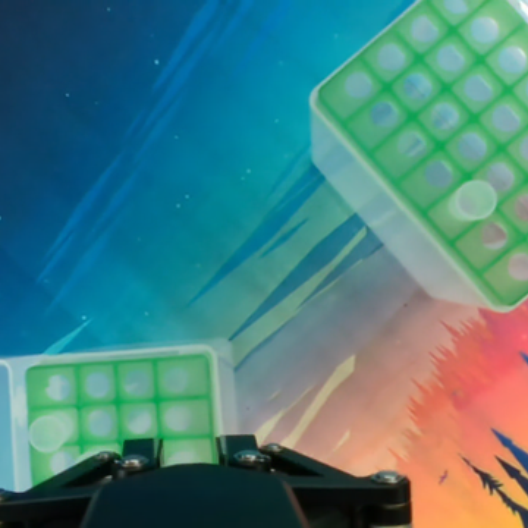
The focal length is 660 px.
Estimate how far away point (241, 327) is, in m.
0.42
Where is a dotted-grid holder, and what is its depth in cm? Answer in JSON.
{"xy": [490, 144], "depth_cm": 27.7}
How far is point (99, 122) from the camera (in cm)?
43.7
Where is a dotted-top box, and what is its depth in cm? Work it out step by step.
Position in the image: (109, 402)
Edge pixels: (30, 425), (216, 409)
Size in the image = sqrt((216 - 30)^2 + (425 - 409)^2) = 187 px
Real size ≈ 7.9 cm
Distance = focal length * real size / size in the image = 660 * 7.9 / 187 = 27.9 cm
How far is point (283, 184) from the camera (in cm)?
42.0
